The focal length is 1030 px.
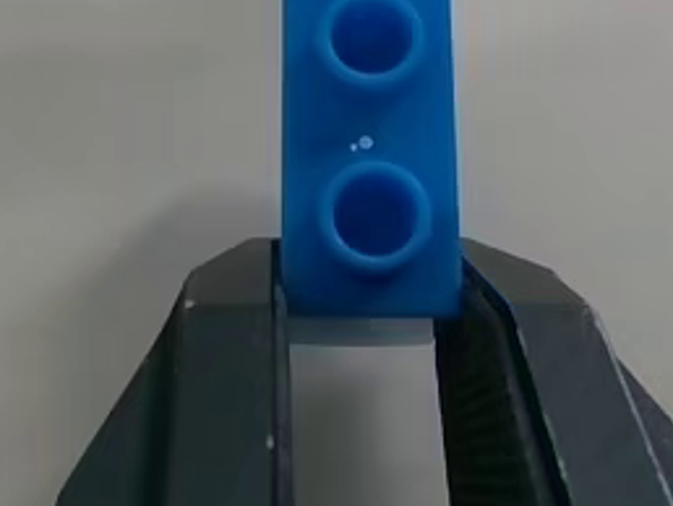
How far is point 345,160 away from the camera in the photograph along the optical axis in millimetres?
87

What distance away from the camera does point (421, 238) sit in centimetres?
8.5

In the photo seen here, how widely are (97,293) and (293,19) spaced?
4.0cm

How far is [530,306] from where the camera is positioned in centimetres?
8.2

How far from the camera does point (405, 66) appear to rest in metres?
0.086

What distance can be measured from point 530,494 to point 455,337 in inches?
1.02

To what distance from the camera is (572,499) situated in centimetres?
6.3

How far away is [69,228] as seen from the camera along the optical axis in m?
0.114

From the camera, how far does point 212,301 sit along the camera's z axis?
81mm

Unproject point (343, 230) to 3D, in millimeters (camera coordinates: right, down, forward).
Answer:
(0, -2, 86)

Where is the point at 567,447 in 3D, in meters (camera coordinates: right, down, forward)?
(0.015, 0.012, 0.067)

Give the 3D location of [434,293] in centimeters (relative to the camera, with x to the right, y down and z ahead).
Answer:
(0.8, 0.3, 8.7)

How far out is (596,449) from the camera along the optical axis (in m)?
0.067

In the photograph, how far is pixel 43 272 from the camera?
112 mm

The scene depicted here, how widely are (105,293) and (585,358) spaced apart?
0.056 metres
